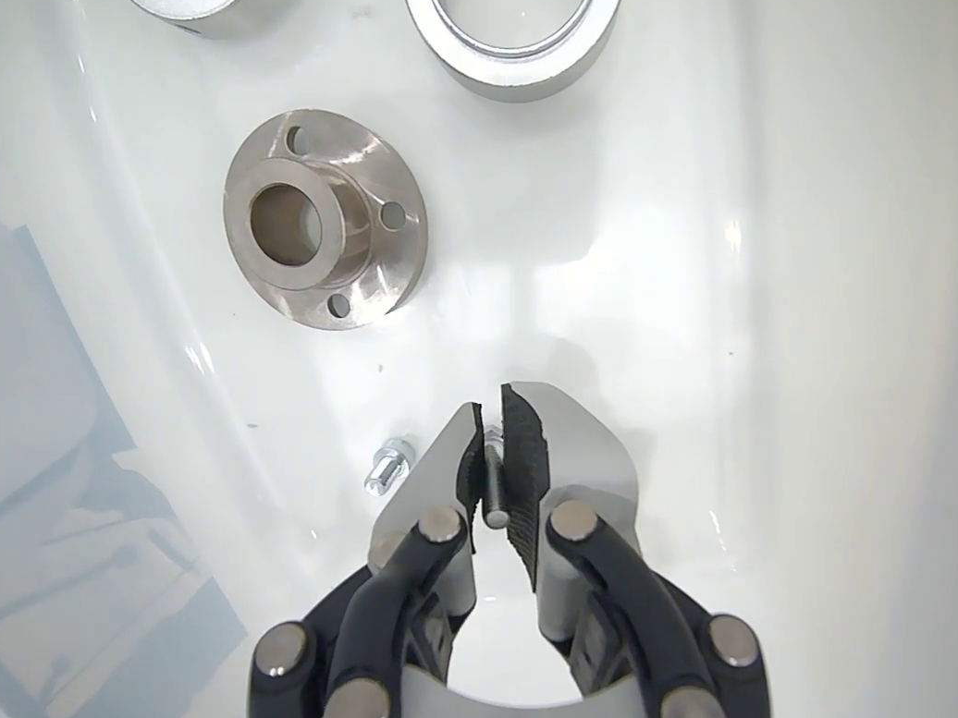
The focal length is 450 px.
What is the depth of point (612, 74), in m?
0.107
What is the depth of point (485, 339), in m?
0.137
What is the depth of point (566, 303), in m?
0.131
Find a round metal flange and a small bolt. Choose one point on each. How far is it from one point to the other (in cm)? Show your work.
Round metal flange: pixel (325, 212), depth: about 10.1 cm
Small bolt: pixel (394, 459), depth: about 15.1 cm
Difference across the image: about 6.2 cm
Depth difference = 15.1 - 10.1 = 5.0 cm
Straight-line distance = sqrt(difference across the image^2 + depth difference^2) = sqrt(6.2^2 + 5.0^2) = 8.0 cm
